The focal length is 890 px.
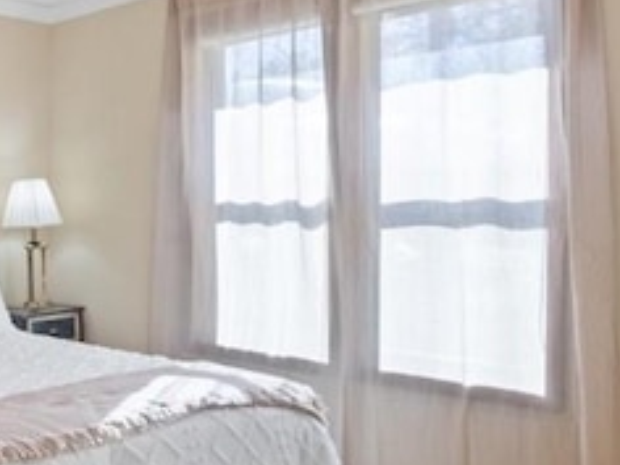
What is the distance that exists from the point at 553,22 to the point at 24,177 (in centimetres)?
271

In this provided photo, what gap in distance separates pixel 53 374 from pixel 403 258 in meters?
1.33

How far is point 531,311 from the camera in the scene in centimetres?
311

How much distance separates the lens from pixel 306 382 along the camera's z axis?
3644 millimetres

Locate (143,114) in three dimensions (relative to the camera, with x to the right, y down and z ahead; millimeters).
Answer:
(-801, -570, 4209)

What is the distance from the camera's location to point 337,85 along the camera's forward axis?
3.46 metres

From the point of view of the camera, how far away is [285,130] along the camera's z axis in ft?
12.0

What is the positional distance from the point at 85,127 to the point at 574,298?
2.58m

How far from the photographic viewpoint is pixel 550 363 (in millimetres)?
3031

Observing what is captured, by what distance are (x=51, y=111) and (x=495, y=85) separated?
2479 mm

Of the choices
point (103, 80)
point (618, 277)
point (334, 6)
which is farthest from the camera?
point (103, 80)

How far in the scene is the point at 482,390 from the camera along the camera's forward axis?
3.19m

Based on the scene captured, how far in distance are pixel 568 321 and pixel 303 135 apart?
1217 mm

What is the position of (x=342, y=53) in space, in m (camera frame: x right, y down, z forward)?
(0.10, -0.67, 3.45)

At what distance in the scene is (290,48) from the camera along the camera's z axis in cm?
364

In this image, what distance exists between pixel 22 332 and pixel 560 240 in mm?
2257

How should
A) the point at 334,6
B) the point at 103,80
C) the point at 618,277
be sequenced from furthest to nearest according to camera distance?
the point at 103,80 > the point at 334,6 > the point at 618,277

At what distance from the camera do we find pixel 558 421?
304cm

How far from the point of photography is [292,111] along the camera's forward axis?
3.63m

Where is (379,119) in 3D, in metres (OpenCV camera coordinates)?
(0.23, -0.41, 3.39)

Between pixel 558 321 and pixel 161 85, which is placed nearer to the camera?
pixel 558 321

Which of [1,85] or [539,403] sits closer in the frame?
[539,403]
